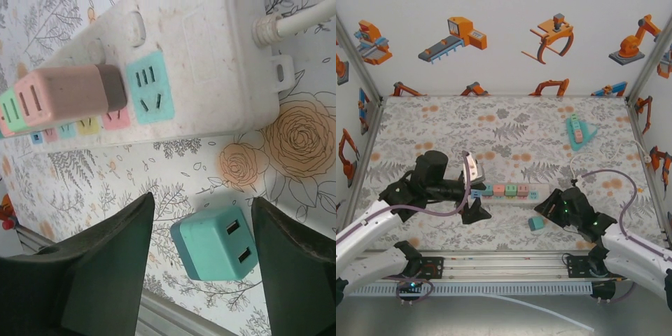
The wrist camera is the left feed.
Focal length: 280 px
How far should I advance the hand so its fingertips are level with the speckled white power strip at 204,56? Answer: 3.0 centimeters.
By how much, and which way, is the teal plug at 215,245 off to the side of the gripper? Answer: Right by 0.7 centimeters.
Report the depth value at the teal plug at 215,245. Answer: 15.7 centimeters.
How far must I translate sideways so my jaws align with the speckled white power strip at 204,56? Answer: Right by 0.1 centimeters.
